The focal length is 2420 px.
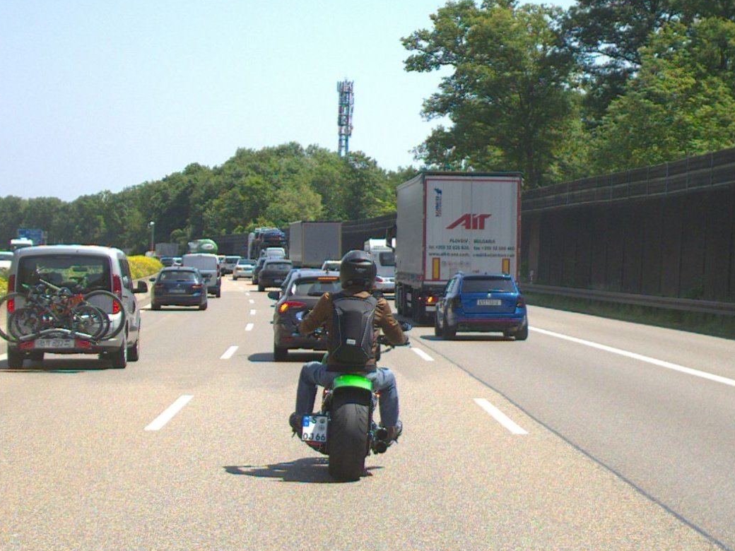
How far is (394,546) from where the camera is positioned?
13133 mm

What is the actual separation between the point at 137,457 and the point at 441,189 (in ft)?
143

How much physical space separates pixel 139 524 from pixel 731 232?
2250 inches

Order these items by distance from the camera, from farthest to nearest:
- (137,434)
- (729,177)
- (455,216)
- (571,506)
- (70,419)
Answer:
(729,177)
(455,216)
(70,419)
(137,434)
(571,506)

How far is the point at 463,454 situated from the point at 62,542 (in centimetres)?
696

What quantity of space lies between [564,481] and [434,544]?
13.5 feet

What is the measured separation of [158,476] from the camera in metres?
17.4

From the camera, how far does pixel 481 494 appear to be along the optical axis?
1637cm

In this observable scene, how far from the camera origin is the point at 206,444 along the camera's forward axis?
2073 cm

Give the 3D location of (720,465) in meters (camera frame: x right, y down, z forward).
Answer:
(2.76, 1.48, 18.88)

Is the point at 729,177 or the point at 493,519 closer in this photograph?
the point at 493,519

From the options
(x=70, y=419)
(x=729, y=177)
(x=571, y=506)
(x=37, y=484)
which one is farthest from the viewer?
(x=729, y=177)

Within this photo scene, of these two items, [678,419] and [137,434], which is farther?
[678,419]

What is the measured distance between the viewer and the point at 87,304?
34.5 meters

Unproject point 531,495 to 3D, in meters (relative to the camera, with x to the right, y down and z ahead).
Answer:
(1.10, 1.47, 16.26)

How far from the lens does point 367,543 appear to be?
13.4m

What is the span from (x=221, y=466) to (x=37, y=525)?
4343 mm

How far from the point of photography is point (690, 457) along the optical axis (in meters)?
19.6

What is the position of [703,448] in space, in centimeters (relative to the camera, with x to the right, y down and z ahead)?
(284, 145, 2042)

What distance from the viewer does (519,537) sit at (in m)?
13.7

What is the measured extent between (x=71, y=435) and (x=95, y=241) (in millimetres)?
13851

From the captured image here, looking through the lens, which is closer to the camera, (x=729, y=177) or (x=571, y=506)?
(x=571, y=506)

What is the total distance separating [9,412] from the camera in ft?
80.5
